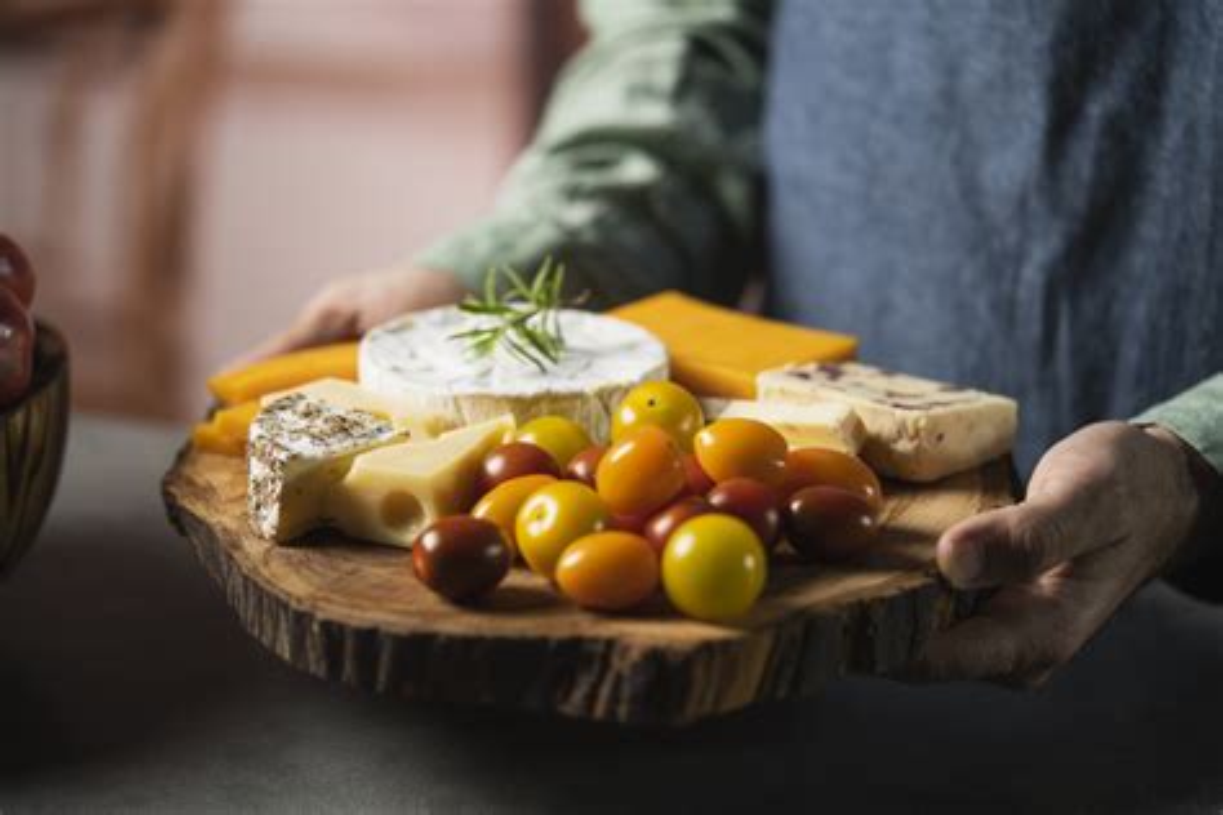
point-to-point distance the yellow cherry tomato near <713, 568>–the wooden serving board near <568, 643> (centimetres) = 5.0
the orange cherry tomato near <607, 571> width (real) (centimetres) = 2.4
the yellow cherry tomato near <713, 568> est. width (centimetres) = 3.1
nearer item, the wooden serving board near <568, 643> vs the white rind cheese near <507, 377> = wooden serving board
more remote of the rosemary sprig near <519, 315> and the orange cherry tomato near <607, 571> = rosemary sprig
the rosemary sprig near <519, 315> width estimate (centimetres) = 4.2
